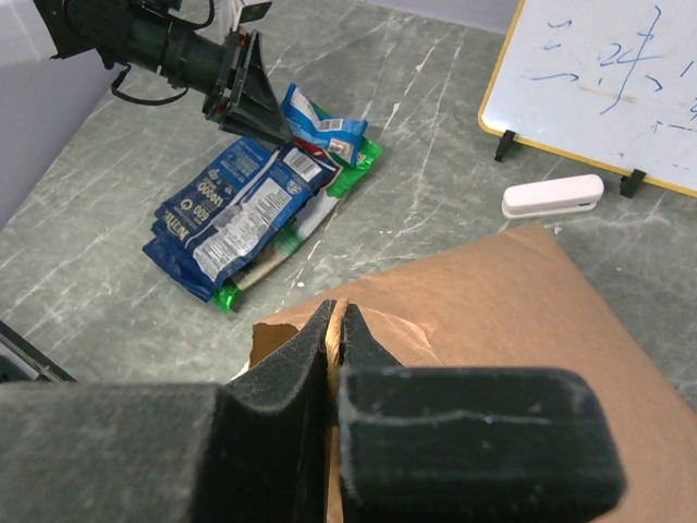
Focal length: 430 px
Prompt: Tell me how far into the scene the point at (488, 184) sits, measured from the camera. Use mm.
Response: 535 millimeters.

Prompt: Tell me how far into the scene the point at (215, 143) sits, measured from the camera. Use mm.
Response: 651 millimeters.

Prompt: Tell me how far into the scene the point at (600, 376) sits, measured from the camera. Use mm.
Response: 403 millimeters.

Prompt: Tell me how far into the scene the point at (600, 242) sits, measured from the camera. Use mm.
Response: 483 millimeters.

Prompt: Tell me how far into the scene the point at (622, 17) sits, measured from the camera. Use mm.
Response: 451 millimeters.

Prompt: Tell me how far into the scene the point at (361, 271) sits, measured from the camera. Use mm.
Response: 532 millimeters.

